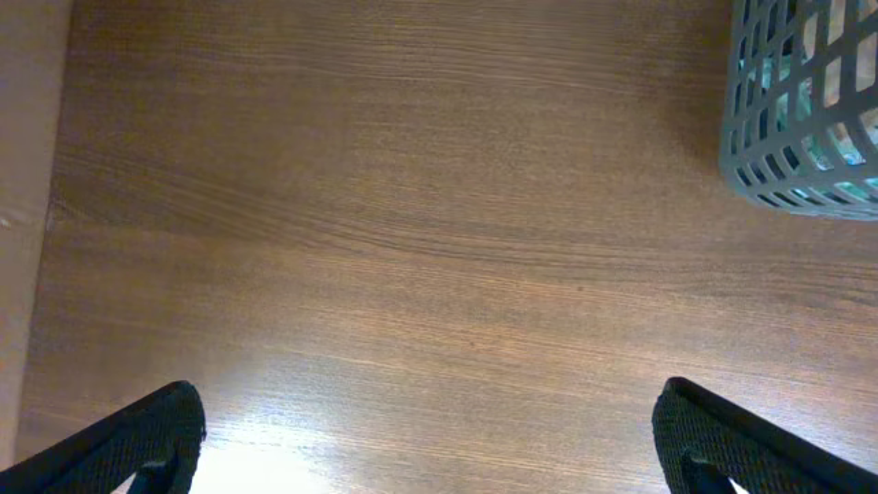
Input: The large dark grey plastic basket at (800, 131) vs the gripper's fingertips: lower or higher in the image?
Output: The large dark grey plastic basket at (800, 131) is higher in the image.
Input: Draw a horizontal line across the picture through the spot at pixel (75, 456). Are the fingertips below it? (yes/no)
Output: No.
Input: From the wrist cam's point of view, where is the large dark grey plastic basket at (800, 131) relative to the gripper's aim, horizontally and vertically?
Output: Needs 198 mm right and 23 mm up to point at the large dark grey plastic basket at (800, 131).
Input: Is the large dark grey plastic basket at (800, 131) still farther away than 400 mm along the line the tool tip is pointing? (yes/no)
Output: no
